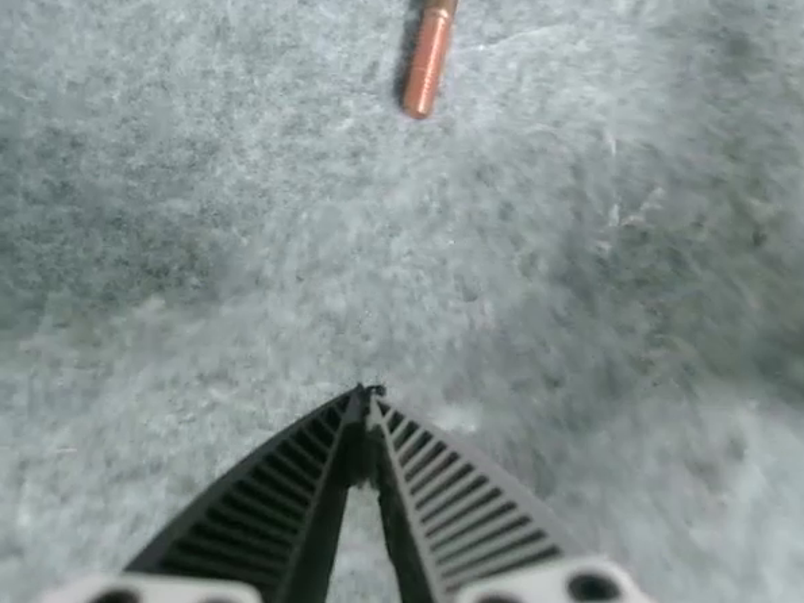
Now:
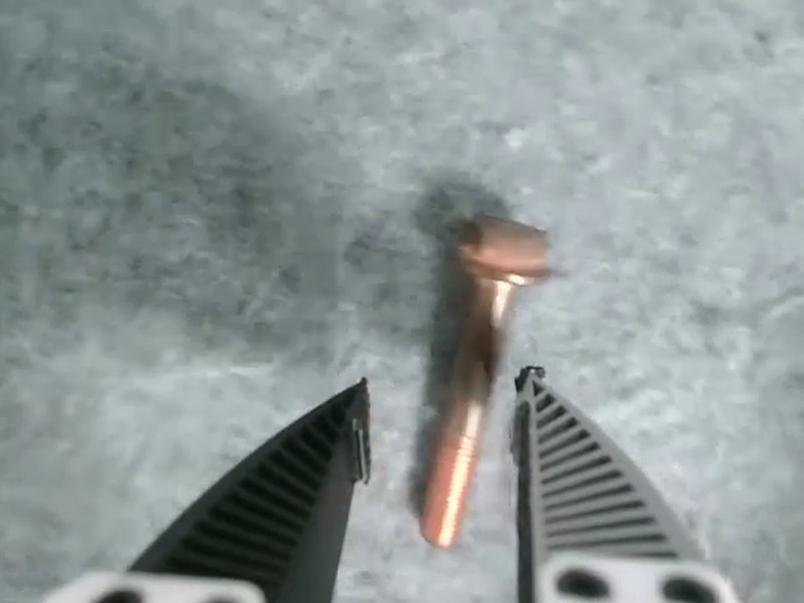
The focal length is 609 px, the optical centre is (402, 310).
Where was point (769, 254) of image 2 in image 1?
out of view
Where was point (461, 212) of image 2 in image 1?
out of view
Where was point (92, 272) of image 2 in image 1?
out of view
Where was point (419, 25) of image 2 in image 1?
out of view
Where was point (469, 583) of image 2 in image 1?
[437, 167]
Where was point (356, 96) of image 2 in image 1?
out of view
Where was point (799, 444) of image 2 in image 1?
[671, 79]
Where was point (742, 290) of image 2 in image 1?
out of view
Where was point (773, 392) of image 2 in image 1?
[649, 38]
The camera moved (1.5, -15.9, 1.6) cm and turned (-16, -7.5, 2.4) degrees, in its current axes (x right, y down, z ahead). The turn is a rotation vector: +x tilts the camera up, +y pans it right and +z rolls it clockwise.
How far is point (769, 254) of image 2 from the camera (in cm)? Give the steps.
Match in image 1: out of view, so can't triangulate
Depth by eye: about 13.0 cm
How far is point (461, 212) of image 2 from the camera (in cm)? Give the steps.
Match in image 1: out of view, so can't triangulate
Depth by eye: about 12.7 cm
